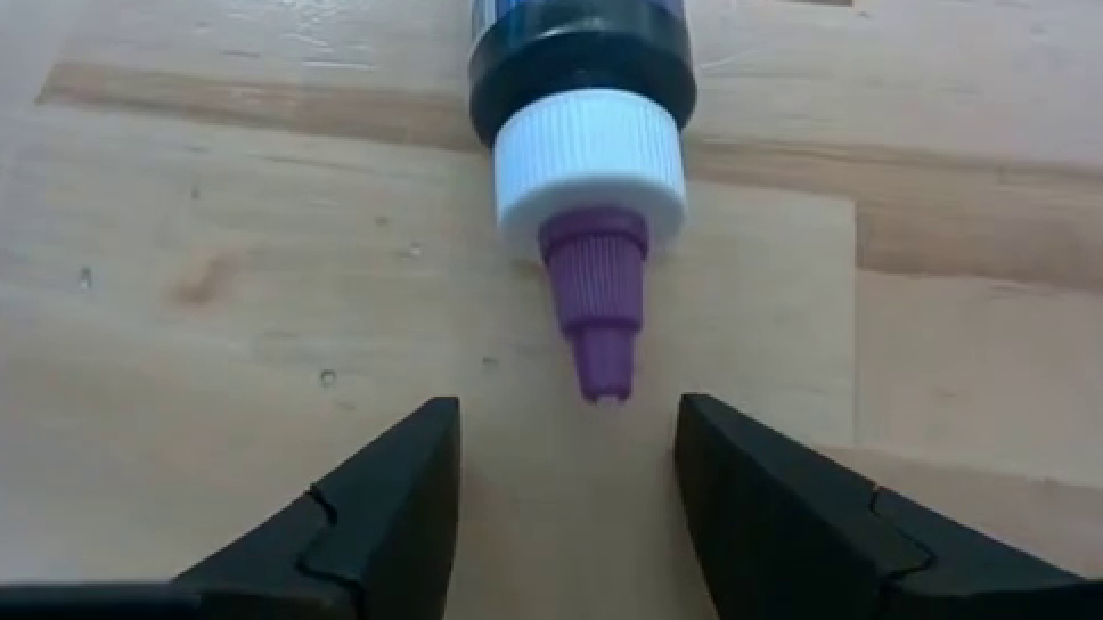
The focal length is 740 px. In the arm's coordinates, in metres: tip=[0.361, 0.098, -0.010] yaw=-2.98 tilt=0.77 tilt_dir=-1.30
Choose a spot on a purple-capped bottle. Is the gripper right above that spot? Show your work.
Purple-capped bottle: at (582, 96)
Going straight down, the gripper lands at: (592, 441)
Gap right in the picture ≈ 0.001 m
Gap up in the picture ≈ 0.039 m
Picture right, in the arm's axes = (cos(yaw), sin(yaw)) = (cos(-2.98), sin(-2.98)) = (-0.987, -0.161)
Picture up, in the arm's axes = (-sin(yaw), cos(yaw)) = (0.161, -0.987)
Move = gap right × picture right + gap up × picture up = 0.001 × (-0.987, -0.161) + 0.039 × (0.161, -0.987) = (0.005, -0.039) m
Target = tip + move = (0.361, 0.098) + (0.005, -0.039) = (0.366, 0.059) m
Length of the move = √(0.005² + (-0.039)²) = 0.039 m
Lined up (within 0.02 m)? 0.039 ≥ 0.02, so no
